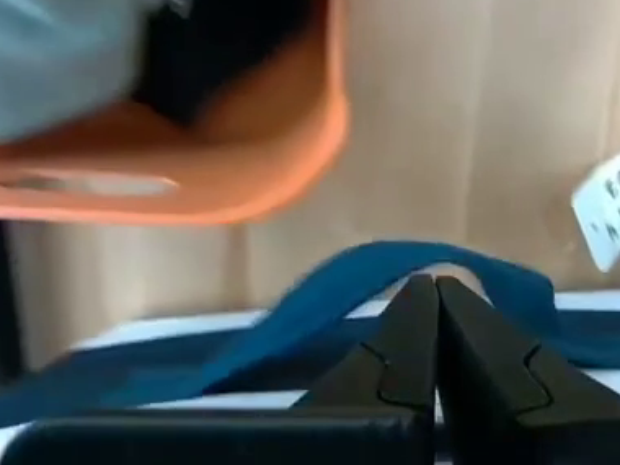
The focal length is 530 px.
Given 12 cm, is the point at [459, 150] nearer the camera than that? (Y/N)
N

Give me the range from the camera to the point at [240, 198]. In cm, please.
13.6

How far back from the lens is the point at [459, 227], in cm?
20.6

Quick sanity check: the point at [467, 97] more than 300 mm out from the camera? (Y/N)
N

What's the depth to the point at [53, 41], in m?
0.141

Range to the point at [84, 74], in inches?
6.1

